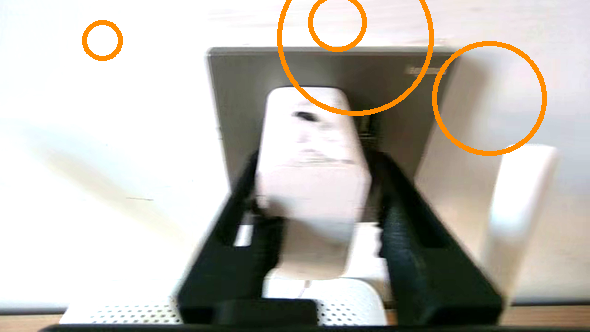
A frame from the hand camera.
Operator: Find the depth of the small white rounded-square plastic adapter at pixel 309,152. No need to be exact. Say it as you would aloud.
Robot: nine centimetres
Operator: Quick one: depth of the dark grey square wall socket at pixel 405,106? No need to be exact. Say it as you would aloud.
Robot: twelve centimetres
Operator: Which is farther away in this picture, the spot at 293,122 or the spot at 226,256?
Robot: the spot at 293,122
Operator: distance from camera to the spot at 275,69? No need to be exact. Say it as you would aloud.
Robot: eleven centimetres
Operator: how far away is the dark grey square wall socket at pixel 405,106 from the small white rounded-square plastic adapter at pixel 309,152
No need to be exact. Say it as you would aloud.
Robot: five centimetres
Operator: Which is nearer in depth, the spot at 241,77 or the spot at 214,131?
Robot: the spot at 241,77
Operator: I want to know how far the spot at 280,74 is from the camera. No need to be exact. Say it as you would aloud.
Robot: eleven centimetres
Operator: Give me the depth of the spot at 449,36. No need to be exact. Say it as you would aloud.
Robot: eleven centimetres
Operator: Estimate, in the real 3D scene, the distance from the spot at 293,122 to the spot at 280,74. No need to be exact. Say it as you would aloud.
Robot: two centimetres
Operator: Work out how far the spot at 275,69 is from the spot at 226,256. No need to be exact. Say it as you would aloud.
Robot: seven centimetres
